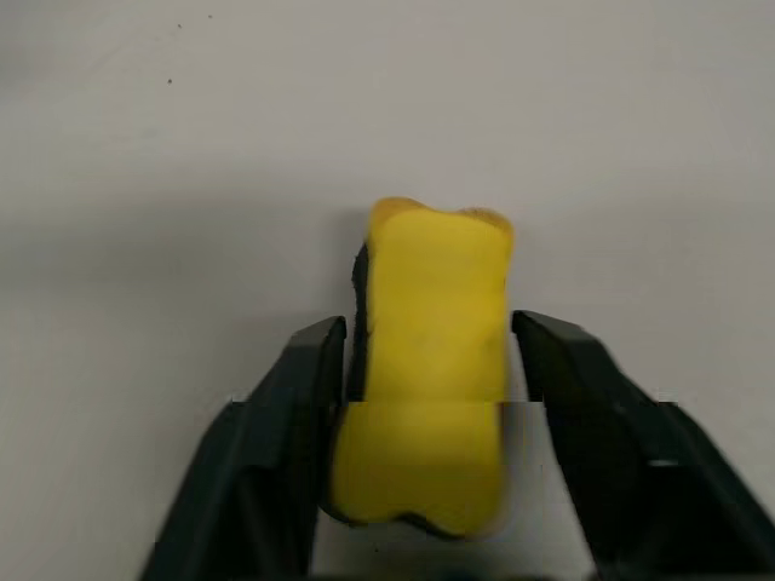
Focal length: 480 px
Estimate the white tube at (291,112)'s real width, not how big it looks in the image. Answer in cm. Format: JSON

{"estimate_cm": null}

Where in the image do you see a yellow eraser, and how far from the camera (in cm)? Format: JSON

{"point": [429, 387], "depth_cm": 9}

